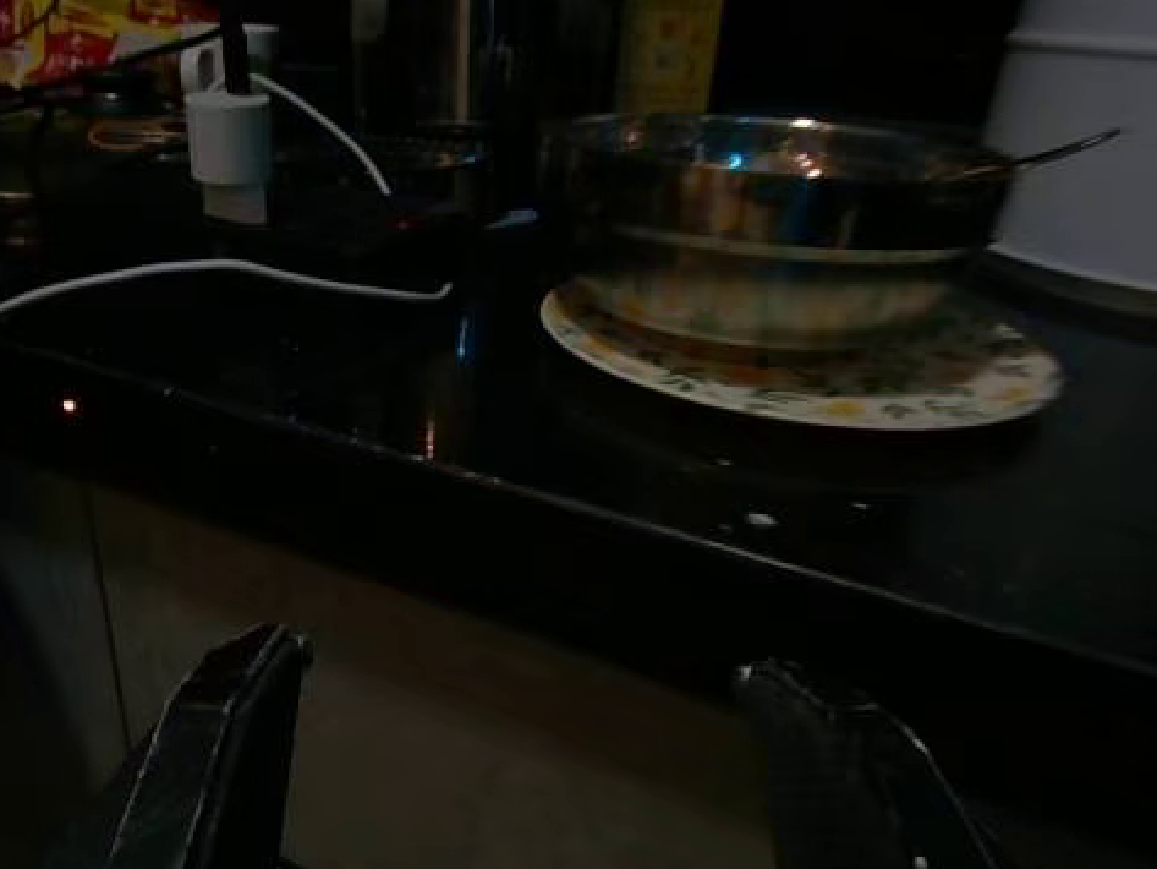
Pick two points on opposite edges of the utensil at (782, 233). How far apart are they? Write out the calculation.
Actual size ~ 14.1 cm
Endpoints: (569, 227), (989, 239)
Apparent size = sqrt((989 - 569)**2 + (239 - 227)**2) = 420 px
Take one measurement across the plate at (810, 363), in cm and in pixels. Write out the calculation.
Actual size ~ 17.1 cm
Endpoints: (568, 350), (1062, 377)
Apparent size = sqrt((1062 - 568)**2 + (377 - 350)**2) = 495 px
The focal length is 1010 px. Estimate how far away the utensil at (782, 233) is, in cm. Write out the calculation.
Depth = focal length * actual size / apparent size = 1010 * 14.1 / 420 = 33.9 cm
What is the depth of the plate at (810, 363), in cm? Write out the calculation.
Depth = focal length * actual size / apparent size = 1010 * 17.1 / 495 = 34.9 cm
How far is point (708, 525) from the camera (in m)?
0.268
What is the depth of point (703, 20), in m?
0.645
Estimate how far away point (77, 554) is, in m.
0.436
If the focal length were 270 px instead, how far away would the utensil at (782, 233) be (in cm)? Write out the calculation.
Depth = focal length * actual size / apparent size = 270 * 14.1 / 420 = 9.1 cm
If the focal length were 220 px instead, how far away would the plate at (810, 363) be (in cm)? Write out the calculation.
Depth = focal length * actual size / apparent size = 220 * 17.1 / 495 = 7.6 cm
